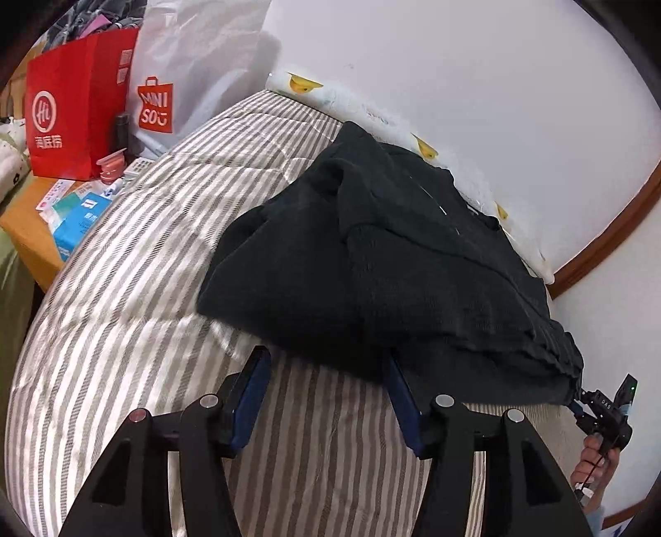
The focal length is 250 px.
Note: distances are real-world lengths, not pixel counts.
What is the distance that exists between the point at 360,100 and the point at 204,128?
0.292 metres

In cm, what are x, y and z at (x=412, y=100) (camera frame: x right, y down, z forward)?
(15.5, -33.9, 35.3)

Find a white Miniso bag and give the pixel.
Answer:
[186, 70]

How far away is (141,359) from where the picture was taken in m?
0.089

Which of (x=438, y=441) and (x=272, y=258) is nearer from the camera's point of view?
(x=438, y=441)

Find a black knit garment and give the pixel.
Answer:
[397, 264]

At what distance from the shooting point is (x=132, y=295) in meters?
0.101

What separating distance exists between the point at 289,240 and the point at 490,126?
51.6 centimetres

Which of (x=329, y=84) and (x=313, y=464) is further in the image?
(x=329, y=84)

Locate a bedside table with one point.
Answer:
(29,223)

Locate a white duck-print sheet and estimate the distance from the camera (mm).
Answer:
[372, 112], 352 mm

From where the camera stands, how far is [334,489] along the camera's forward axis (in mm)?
96

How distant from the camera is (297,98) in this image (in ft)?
1.053

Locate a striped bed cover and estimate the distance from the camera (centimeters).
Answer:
(145, 289), 10.6 centimeters

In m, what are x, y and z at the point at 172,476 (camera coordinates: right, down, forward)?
(-0.065, 0.080, 0.069)

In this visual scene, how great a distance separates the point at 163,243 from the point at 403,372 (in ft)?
0.465

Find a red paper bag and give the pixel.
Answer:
[79,103]

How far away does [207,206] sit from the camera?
0.498ft

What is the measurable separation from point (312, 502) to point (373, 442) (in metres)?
0.049

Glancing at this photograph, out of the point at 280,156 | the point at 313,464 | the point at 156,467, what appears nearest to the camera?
the point at 156,467

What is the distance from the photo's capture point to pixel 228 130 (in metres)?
0.209

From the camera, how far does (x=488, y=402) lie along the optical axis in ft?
0.517

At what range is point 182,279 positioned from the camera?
0.393 feet
